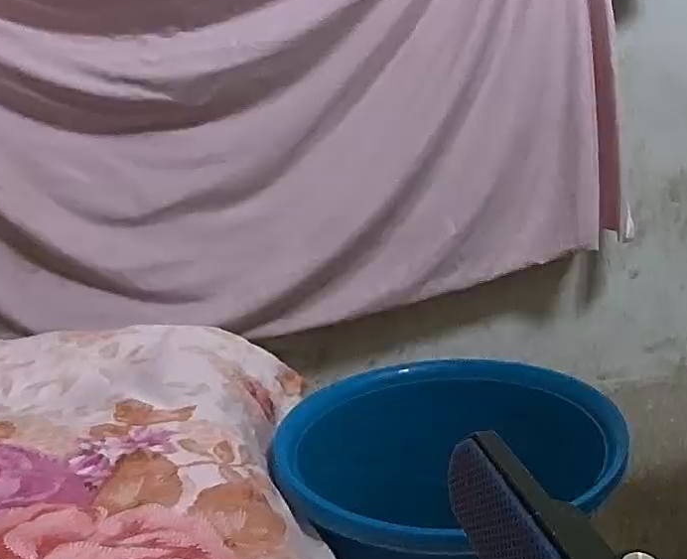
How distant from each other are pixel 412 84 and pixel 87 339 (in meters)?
0.905

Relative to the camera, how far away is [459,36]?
116.8 cm

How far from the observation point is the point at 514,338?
54.94 inches

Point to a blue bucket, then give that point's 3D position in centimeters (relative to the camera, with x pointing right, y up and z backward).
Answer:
[376,465], at (3.5, -16.6, -53.6)

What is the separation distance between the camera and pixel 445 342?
1380mm

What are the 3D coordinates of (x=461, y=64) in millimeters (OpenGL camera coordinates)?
(255, 426, -1175)

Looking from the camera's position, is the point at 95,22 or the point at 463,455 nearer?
the point at 463,455

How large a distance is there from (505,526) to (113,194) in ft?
3.897

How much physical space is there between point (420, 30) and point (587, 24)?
14.83 inches

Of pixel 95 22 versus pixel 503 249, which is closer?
pixel 95 22

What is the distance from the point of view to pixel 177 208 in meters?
1.179

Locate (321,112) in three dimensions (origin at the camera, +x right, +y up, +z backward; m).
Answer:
(-0.037, 0.328, -1.183)

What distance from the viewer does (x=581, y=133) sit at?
1.207 meters

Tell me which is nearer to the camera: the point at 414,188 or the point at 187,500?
the point at 187,500

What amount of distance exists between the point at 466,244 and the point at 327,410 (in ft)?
2.670

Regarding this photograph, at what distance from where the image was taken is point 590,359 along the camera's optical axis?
143.4 centimetres

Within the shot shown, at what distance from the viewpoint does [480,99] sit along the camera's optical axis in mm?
1193

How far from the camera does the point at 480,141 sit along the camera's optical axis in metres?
1.206
